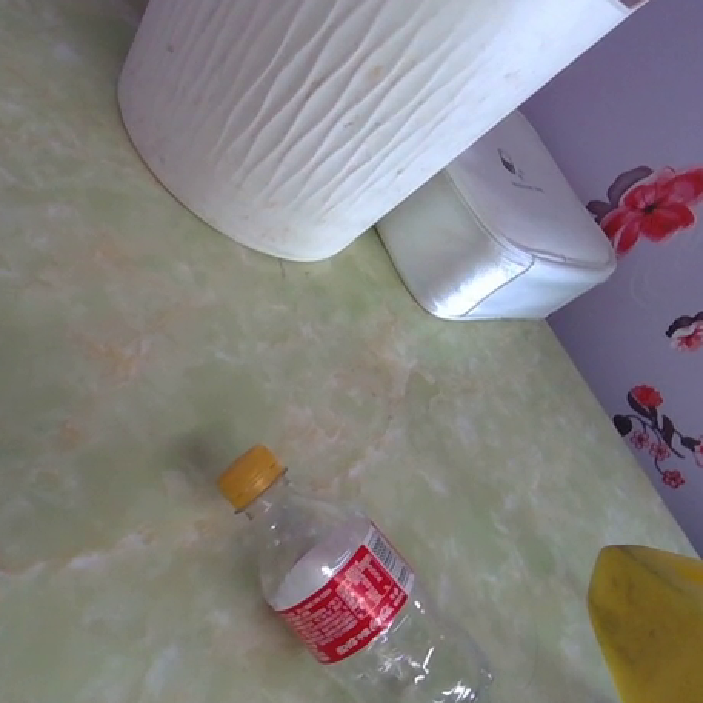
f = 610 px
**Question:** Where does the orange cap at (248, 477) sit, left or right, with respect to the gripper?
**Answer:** left

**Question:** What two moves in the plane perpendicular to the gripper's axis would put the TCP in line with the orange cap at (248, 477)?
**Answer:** left: 1.9 cm and down: 11.4 cm

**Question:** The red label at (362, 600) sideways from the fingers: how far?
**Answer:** right: 3.1 cm

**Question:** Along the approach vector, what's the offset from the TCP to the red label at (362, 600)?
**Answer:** 10.3 cm

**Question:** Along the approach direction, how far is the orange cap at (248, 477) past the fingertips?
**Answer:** 14.3 cm

